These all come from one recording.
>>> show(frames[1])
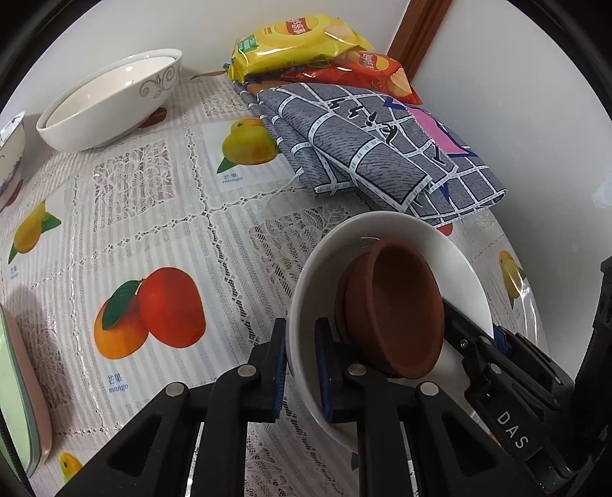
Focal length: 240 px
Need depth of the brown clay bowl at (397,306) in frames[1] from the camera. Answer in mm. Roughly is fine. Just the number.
122

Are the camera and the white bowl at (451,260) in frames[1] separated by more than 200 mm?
Nope.

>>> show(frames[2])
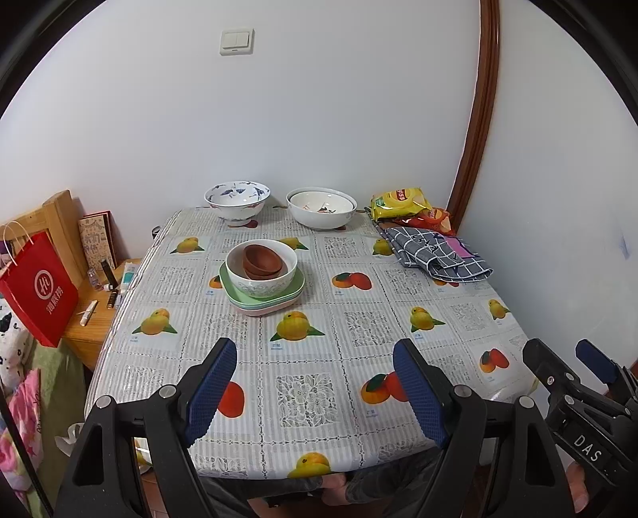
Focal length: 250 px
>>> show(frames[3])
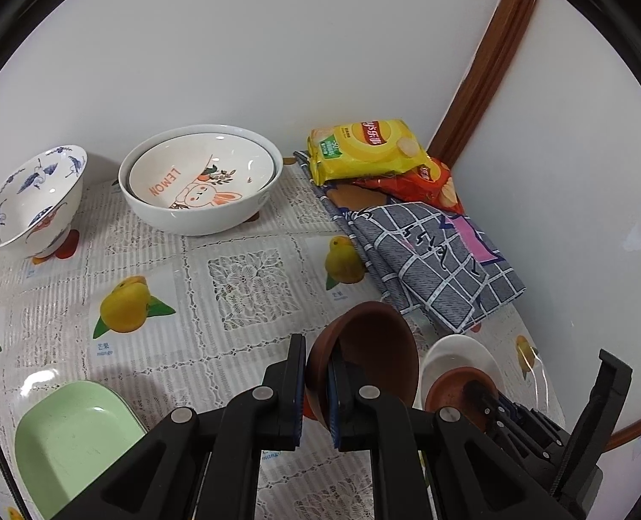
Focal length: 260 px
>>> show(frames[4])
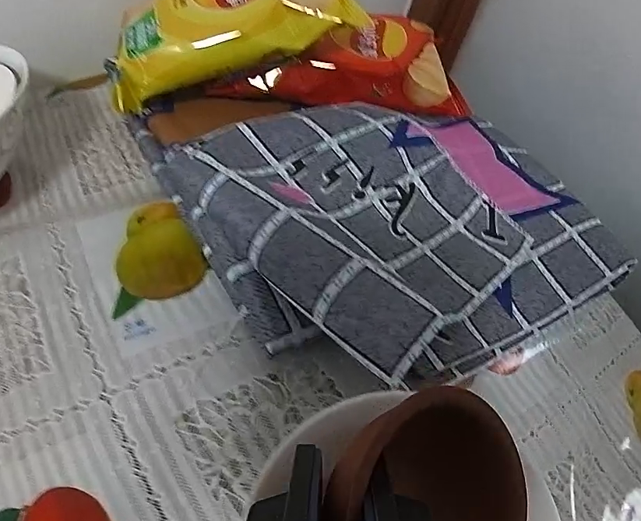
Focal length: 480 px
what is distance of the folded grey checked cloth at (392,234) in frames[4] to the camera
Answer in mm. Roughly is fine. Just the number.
266

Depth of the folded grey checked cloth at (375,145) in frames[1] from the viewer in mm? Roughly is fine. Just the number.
132

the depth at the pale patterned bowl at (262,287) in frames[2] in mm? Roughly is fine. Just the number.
369

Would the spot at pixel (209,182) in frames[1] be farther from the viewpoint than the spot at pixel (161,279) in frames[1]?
Yep.

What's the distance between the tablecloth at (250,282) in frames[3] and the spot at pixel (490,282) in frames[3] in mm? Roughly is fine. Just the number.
341

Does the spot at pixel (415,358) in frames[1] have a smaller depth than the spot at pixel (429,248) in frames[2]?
Yep.

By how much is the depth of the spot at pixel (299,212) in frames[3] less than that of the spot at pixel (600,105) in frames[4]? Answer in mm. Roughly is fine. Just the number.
64

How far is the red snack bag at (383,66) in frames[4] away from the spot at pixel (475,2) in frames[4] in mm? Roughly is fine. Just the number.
247

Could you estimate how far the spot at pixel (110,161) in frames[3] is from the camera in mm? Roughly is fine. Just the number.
271

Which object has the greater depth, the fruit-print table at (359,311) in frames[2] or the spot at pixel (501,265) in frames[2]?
spot at pixel (501,265) in frames[2]

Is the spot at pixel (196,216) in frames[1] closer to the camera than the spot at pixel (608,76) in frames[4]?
Yep.

